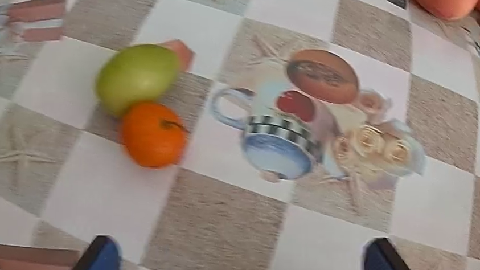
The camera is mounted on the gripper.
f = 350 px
(1) With 12 o'clock as straight ahead, which is closer to the direction of the green fruit seen at (142, 72) for a viewer at the camera looking where it looks: 9 o'clock or 3 o'clock?
Solution: 9 o'clock
(2) Of the two upright gridlines in a rule-of-thirds overlay, which one, left or right, is more distant from the small orange seen at (151, 130)?
Solution: right
